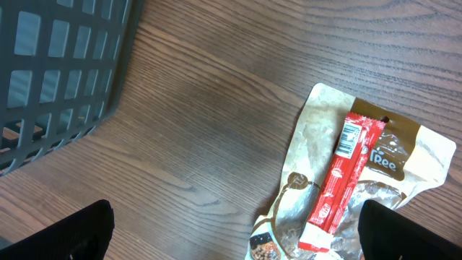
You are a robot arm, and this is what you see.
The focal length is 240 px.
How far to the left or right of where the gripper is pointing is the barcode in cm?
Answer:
11.4 right
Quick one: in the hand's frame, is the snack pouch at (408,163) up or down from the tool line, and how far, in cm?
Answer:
5.9 down
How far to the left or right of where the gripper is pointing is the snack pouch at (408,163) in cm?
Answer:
17.6 right
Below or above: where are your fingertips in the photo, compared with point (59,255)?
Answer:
above
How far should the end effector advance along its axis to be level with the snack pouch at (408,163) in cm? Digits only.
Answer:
12.3
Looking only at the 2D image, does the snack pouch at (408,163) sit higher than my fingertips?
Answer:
yes
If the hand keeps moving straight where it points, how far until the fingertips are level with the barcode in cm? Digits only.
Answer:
12.7
